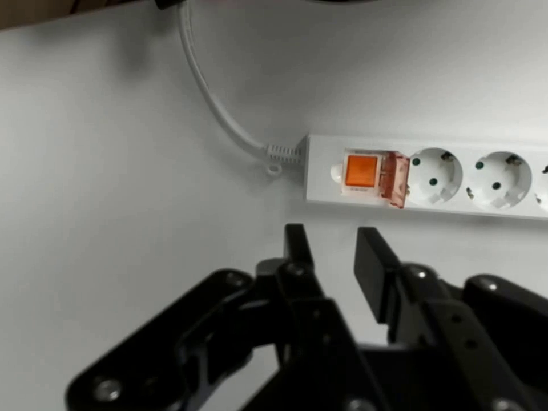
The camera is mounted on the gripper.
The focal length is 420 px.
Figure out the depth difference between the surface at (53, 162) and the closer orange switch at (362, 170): The surface at (53, 162) is farther by 60 millimetres.
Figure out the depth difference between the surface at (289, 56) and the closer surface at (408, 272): The surface at (289, 56) is farther by 186 millimetres.
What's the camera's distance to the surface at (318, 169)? I'd estimate 302 millimetres.
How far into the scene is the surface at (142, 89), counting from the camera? Somewhere near 335 millimetres.
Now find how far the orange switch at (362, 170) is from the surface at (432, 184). 55 millimetres or so.
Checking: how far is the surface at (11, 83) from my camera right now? 346 millimetres or so.
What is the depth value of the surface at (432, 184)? 313 millimetres from the camera.
